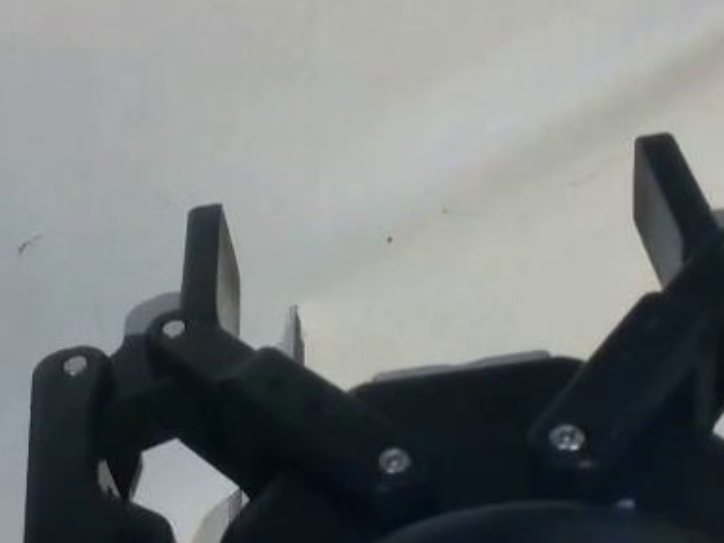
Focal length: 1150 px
Say whether point x=58, y=35 is located less than 200 mm from the camera that shot this.
No
Depth estimate for point x=505, y=330, please.
685 mm
What depth would a depth sensor at the camera report for point x=580, y=113?
608 mm
If you measured straight from point x=580, y=113 to point x=58, y=35 with a ruler, what would you get?
263 mm
Let me check the distance from point x=103, y=180 to point x=551, y=122.
234 mm
What's the camera depth reading for point x=103, y=180?
608 mm
In this picture, how far from the camera is point x=599, y=71?
595 mm
